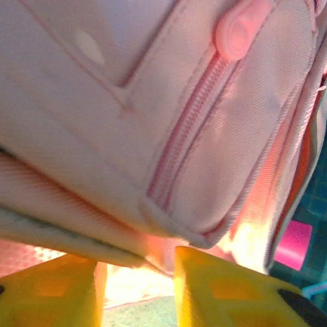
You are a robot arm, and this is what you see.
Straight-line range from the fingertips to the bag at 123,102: 5.5 centimetres.
